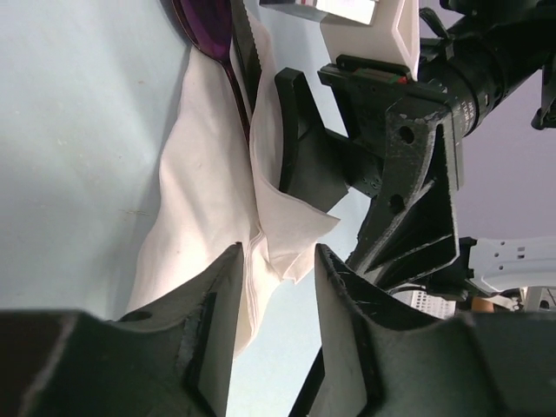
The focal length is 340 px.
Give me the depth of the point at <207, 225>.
18.6 centimetres
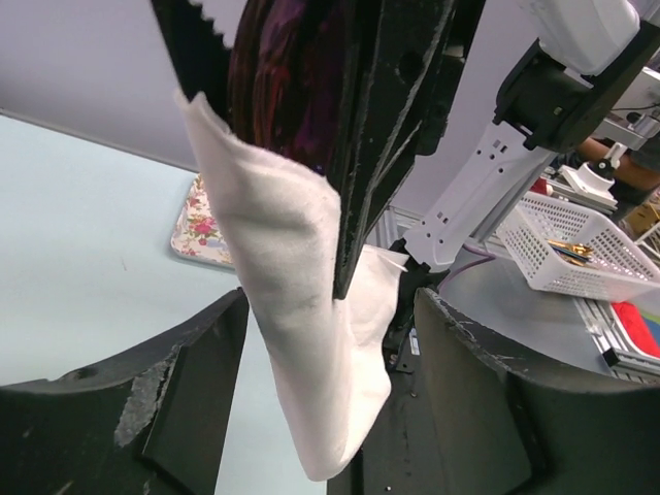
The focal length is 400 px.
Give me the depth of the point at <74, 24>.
64.5 centimetres
